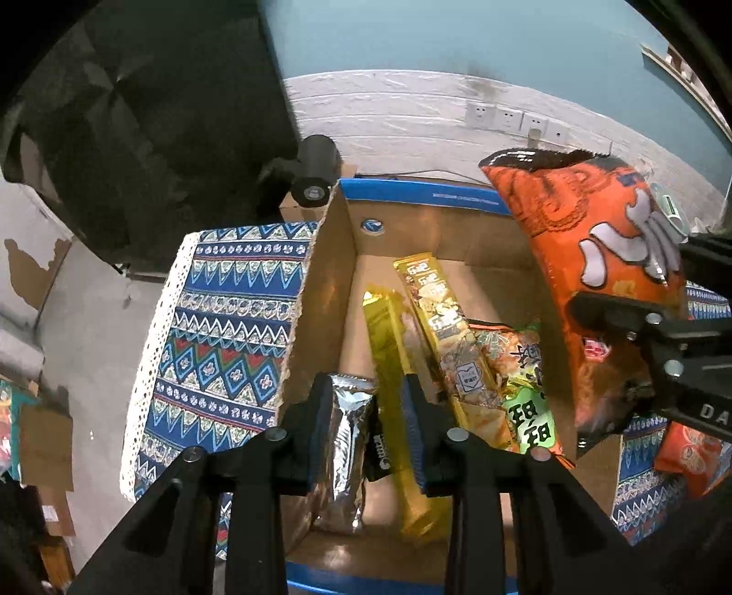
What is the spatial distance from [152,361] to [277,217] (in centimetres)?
56.3

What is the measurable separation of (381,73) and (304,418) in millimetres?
793

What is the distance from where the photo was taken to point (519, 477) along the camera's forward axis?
0.200 feet

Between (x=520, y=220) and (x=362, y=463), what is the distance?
0.205 metres

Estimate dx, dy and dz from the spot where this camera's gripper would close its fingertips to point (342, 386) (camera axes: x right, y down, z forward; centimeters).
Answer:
(-1.7, 2.9, 9.2)

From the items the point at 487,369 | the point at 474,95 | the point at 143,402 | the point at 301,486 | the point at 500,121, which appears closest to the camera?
the point at 301,486

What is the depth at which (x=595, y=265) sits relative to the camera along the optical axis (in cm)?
9.2

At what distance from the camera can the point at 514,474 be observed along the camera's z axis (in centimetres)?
6.2

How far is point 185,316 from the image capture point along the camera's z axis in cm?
31.3

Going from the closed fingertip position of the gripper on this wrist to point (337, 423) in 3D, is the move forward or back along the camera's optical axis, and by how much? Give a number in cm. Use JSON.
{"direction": "forward", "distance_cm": 8.0}

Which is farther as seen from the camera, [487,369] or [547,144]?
[547,144]

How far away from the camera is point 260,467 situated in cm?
6.0

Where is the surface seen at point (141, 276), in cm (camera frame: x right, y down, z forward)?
(-87.4, -12.5, 84.4)

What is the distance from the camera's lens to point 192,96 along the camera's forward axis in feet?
1.017

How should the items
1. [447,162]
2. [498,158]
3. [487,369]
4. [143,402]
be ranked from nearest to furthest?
[498,158]
[487,369]
[143,402]
[447,162]

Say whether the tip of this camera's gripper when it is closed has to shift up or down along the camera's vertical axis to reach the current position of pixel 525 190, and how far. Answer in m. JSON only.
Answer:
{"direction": "up", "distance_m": 0.092}

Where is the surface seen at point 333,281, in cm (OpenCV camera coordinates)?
(-2.6, -2.3, 23.9)

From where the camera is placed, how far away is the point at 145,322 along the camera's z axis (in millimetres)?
770

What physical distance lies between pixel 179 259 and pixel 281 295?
19.0 cm

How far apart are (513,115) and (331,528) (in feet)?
3.077

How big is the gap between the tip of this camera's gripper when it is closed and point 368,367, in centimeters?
13.6

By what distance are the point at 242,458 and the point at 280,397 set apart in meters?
0.089

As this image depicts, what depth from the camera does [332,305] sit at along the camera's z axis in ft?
0.785

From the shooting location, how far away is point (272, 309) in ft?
1.015

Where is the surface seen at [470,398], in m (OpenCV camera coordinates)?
(0.079, 0.067, 0.192)

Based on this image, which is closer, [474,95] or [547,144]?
[474,95]

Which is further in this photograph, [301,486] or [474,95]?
[474,95]
